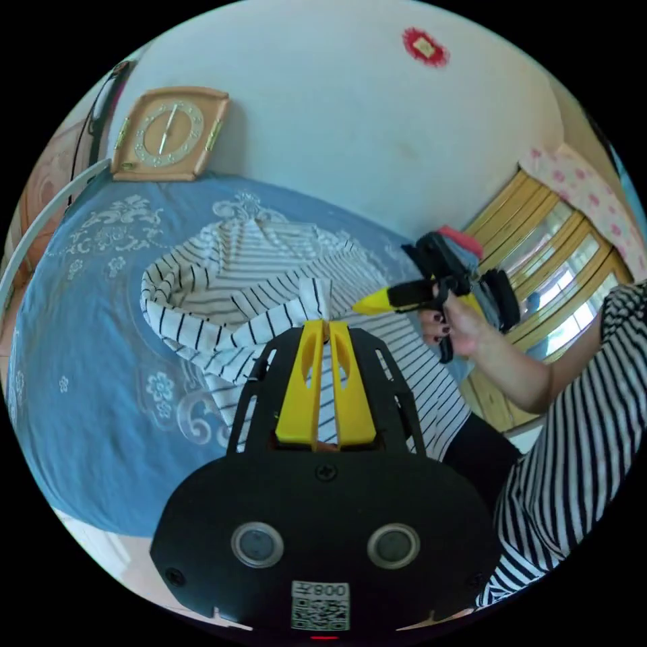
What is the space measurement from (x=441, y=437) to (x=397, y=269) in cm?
97.2

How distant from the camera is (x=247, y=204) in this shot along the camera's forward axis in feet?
2.19

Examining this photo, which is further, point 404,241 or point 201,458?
point 404,241

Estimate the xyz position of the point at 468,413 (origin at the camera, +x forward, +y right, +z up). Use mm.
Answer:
(577, 553, -321)

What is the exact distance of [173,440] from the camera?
0.698 feet

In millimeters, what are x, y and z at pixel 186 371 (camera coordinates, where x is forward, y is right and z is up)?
(284, -254, -72)

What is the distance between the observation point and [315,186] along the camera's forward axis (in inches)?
40.44

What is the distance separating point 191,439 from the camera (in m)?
0.23

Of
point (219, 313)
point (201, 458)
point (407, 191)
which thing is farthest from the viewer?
point (407, 191)

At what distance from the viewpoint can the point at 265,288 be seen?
0.47 m

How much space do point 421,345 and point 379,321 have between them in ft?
0.77

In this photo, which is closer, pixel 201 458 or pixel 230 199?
pixel 201 458

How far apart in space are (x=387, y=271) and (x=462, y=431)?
2.828 feet

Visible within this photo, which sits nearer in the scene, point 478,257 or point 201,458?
point 201,458

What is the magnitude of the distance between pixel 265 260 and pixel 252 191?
57.2 cm

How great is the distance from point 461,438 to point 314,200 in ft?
4.69

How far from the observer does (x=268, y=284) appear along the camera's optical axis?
1.584ft

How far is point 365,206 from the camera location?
1301 mm

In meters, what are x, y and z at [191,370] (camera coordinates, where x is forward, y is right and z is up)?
(0.290, -0.246, -0.071)

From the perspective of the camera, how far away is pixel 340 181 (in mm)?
1047

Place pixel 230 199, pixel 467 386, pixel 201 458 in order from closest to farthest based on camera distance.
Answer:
pixel 201 458
pixel 230 199
pixel 467 386

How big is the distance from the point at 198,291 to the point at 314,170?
1.08 metres

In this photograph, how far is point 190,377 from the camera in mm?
282
